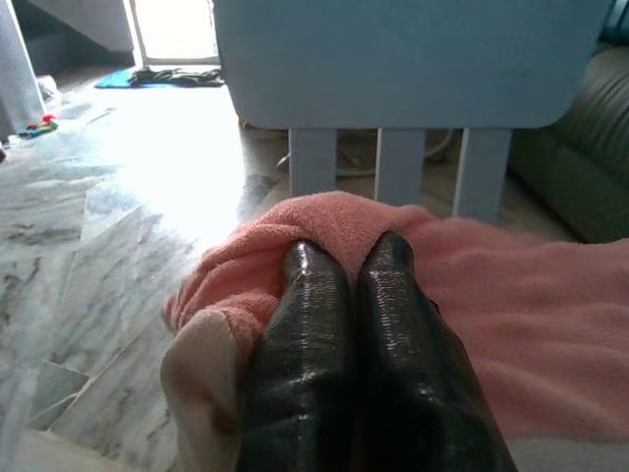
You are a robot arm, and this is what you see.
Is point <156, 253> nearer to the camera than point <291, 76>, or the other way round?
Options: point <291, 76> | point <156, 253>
point <291, 76>

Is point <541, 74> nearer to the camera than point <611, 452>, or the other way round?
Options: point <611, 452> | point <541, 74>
point <611, 452>

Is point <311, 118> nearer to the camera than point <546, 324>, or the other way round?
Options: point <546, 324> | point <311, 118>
point <546, 324>

